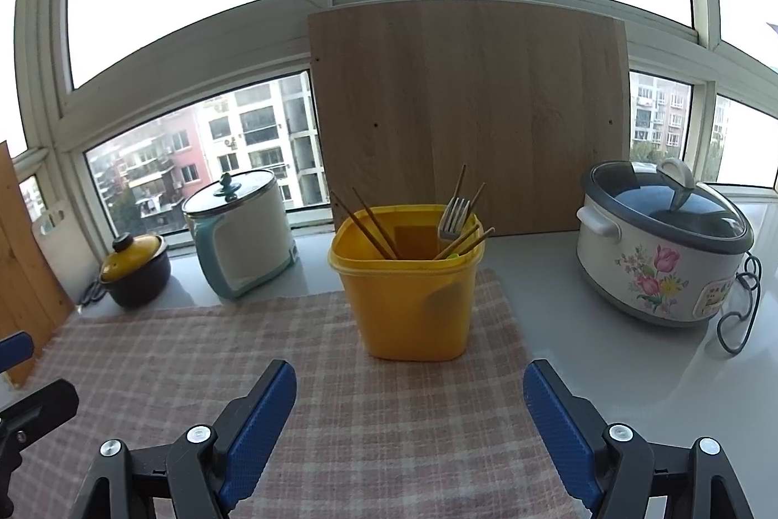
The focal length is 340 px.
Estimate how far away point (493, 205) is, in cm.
56.4
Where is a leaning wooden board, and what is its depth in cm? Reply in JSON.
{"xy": [467, 119], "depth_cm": 49.8}
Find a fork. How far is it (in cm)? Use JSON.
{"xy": [454, 222], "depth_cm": 34.4}
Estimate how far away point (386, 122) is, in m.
0.497
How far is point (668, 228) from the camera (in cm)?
28.9
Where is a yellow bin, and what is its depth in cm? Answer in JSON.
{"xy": [414, 302], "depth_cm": 31.4}
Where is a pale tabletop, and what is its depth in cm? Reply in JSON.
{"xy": [667, 364], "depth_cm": 32.5}
